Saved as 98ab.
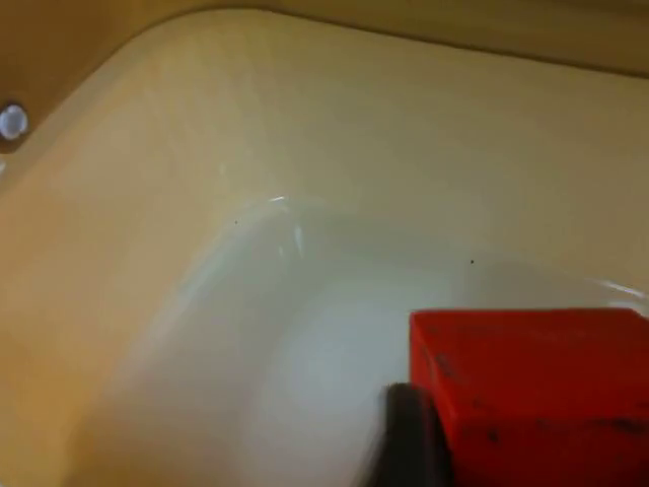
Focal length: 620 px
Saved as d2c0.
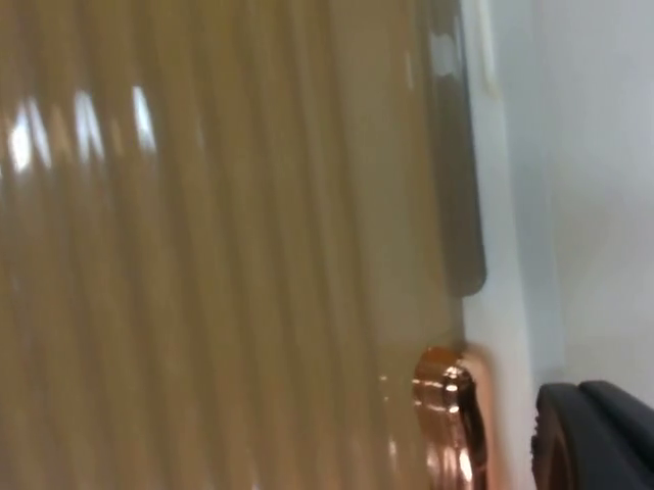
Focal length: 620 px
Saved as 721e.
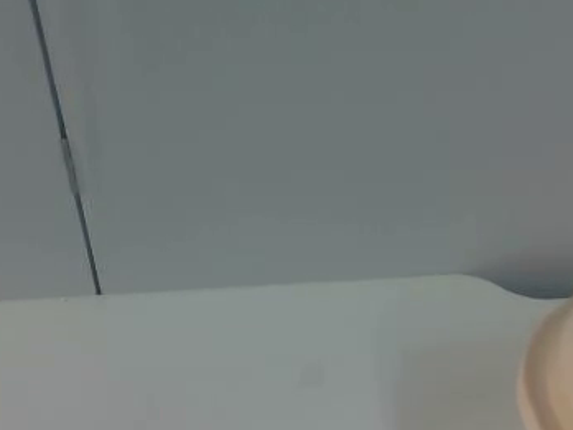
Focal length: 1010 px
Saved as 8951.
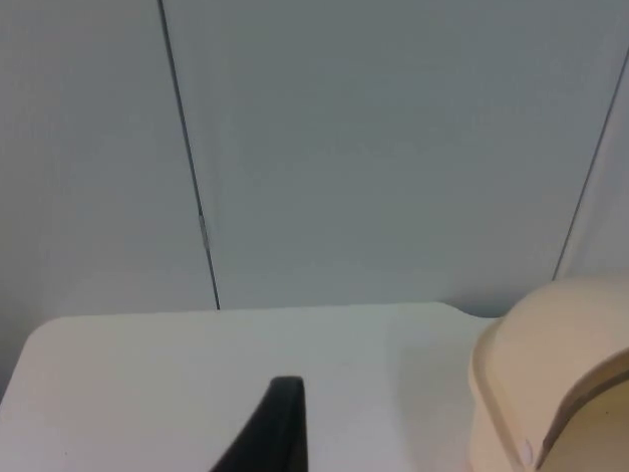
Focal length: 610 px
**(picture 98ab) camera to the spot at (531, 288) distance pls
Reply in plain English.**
The camera is 33.7 centimeters from the spot at (531, 288).

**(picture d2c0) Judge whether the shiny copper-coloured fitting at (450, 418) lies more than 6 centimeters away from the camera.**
Yes.

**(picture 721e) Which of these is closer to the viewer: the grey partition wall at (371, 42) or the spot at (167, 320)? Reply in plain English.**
The grey partition wall at (371, 42) is in front.

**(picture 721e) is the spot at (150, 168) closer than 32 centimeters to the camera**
No.

